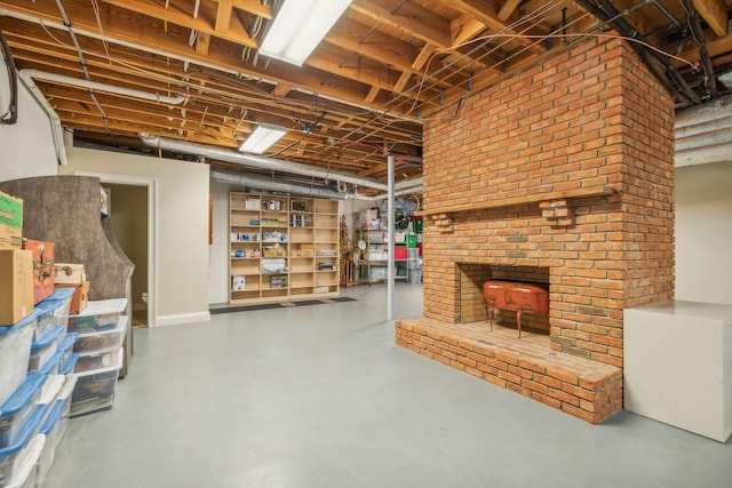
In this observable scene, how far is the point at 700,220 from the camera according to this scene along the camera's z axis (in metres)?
4.87

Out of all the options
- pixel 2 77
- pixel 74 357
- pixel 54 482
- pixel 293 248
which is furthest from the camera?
pixel 293 248

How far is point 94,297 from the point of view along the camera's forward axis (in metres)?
2.96

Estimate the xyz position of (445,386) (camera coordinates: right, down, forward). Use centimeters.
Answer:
(68, 123, 290)

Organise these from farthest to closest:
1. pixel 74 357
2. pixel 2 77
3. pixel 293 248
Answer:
pixel 293 248 > pixel 2 77 > pixel 74 357

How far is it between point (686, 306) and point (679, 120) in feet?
7.32

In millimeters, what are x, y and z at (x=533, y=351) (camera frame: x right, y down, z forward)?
(1458, 935, 2934)

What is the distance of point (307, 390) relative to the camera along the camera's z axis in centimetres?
283

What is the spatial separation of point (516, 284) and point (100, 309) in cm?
364

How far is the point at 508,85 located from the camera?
132 inches

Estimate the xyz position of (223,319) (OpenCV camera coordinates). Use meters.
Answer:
(-2.38, 1.26, 5.64)

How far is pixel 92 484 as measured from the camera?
170 centimetres

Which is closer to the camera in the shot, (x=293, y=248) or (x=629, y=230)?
(x=629, y=230)

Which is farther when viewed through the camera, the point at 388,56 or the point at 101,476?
the point at 388,56

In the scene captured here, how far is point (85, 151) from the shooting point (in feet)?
15.7

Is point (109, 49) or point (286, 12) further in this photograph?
point (109, 49)

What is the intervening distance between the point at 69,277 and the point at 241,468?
6.20 ft

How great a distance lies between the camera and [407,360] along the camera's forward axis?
11.7ft

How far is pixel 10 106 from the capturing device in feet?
9.02

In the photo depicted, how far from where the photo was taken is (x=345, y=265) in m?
10.2

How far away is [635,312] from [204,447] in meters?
3.06

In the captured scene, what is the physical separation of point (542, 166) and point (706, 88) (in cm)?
180

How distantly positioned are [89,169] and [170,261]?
1.66 meters
